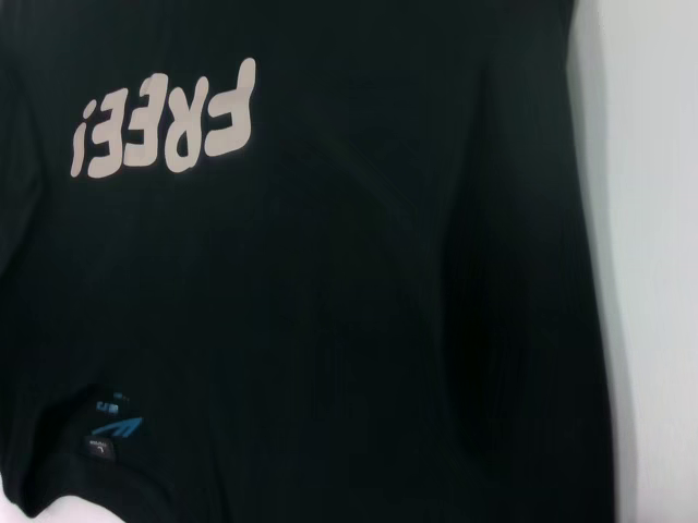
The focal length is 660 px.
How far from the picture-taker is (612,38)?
21.9 centimetres

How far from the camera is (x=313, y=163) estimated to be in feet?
0.96

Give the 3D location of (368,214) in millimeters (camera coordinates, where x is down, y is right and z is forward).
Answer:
(-20, 5, 268)

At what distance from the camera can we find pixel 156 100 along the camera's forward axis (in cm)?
38.6

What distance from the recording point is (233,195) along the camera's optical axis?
0.33 m

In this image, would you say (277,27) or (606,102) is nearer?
(606,102)

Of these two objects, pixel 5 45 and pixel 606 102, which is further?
pixel 5 45

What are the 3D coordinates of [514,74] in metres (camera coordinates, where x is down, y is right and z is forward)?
(-0.067, 0.056, 0.235)

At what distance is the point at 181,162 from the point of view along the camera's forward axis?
36.0cm

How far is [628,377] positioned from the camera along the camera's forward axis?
0.650 ft

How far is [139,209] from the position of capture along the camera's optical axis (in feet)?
1.24

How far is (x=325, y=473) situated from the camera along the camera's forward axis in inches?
10.24

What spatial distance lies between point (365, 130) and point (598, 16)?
97 mm

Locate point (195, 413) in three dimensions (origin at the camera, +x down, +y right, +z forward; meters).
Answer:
(0.072, -0.077, 0.318)

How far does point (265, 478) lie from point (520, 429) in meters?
0.12

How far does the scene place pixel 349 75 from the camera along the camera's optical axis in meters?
0.29

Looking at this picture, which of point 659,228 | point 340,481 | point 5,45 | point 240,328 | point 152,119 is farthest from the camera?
point 5,45

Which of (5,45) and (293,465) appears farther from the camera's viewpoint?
(5,45)

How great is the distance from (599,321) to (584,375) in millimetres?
17

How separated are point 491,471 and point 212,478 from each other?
0.14 m

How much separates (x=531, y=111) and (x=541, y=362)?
86 mm

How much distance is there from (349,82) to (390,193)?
0.06 m

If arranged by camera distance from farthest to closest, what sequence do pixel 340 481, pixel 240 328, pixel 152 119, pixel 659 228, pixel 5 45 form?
pixel 5 45, pixel 152 119, pixel 240 328, pixel 340 481, pixel 659 228
